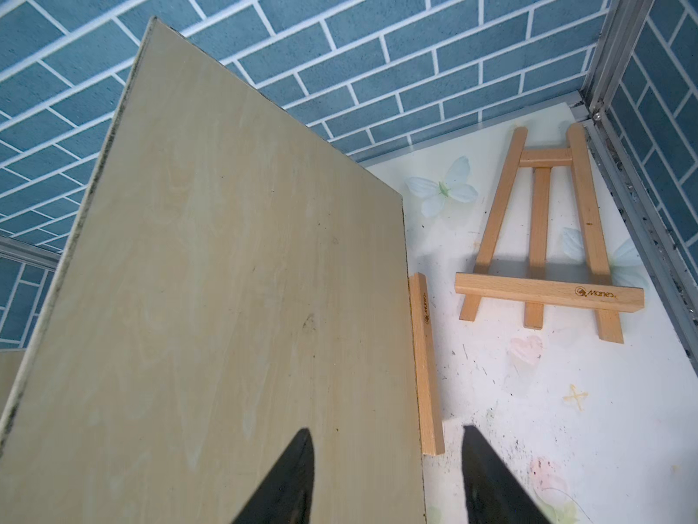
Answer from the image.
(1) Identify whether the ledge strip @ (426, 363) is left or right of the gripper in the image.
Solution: Right.
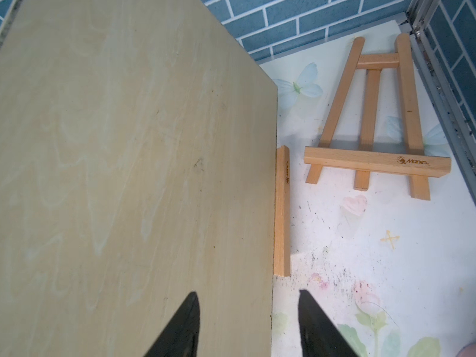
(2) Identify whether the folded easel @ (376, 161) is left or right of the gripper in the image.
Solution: Right.
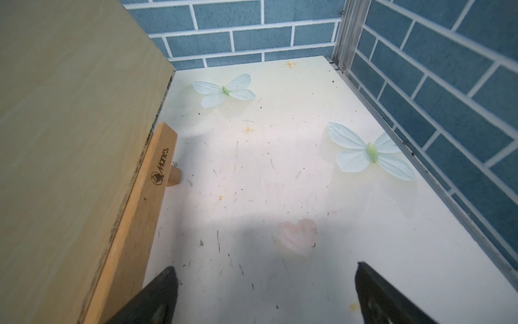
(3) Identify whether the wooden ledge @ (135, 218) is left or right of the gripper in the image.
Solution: Left.
